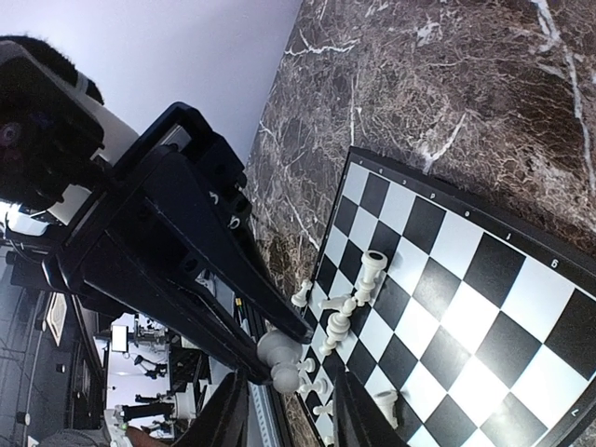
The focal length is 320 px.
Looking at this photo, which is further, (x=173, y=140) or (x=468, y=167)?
(x=468, y=167)

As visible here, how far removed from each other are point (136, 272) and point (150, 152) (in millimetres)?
51

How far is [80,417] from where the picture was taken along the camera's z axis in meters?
2.750

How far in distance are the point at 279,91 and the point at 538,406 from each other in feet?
1.929

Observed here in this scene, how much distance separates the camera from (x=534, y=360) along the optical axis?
116mm

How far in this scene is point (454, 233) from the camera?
0.177m

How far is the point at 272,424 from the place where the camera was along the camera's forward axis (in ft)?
1.403

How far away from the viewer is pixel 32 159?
67 mm

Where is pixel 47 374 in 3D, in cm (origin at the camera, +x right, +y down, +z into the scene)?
(-284.2, 176.4, 270.7)

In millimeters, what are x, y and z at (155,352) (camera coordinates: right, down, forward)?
(-1576, 1514, 3349)

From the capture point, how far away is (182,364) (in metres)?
3.372

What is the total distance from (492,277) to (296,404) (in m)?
0.322

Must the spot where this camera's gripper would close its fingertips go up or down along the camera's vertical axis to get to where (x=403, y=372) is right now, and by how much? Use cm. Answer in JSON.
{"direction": "down", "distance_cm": 5.2}

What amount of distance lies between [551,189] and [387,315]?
144 mm

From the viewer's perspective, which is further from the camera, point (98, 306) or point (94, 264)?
point (98, 306)

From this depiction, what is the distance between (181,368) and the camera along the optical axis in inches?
131.96

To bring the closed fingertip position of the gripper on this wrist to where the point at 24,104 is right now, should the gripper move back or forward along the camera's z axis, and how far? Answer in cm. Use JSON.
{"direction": "back", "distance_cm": 3.7}

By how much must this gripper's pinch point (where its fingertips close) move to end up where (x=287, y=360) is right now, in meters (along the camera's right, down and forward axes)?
(-0.001, -0.008, 0.002)

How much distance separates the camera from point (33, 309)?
2.810 meters

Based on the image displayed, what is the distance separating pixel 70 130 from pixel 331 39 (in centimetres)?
41.0

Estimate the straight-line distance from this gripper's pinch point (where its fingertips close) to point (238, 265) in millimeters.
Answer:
43

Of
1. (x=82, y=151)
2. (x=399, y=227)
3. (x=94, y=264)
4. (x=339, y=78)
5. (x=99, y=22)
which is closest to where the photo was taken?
(x=82, y=151)

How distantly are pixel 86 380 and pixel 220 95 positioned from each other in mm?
3933

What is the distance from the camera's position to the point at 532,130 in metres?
0.143

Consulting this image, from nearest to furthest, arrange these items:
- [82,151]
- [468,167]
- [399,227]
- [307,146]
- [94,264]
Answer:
[82,151] < [94,264] < [468,167] < [399,227] < [307,146]

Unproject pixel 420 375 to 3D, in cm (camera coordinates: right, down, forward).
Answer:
(8.7, 10.0, 18.4)

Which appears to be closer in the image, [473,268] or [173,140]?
[173,140]
